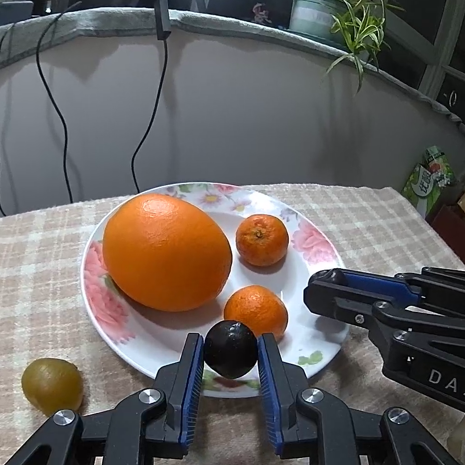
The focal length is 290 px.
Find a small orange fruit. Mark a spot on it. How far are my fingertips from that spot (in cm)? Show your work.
Where the fingertips would meet: pixel (230, 343), depth: about 13.1 cm
Small orange fruit: pixel (255, 306), depth: about 15.2 cm
Ahead = object depth - fingertip depth = 15.2 - 13.1 = 2.1 cm
Right of the fingertips: about 1.3 cm
Down from the fingertips: about -1.4 cm
Distance = sqrt(ahead^2 + right^2 + down^2) = sqrt(2.1^2 + 1.3^2 + (-1.4)^2) = 2.8 cm
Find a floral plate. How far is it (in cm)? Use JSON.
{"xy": [147, 338], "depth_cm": 14.4}
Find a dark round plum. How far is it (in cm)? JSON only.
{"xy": [229, 352], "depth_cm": 11.0}
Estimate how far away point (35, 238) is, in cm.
20.0
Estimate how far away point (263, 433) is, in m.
0.138
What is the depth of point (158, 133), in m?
0.397
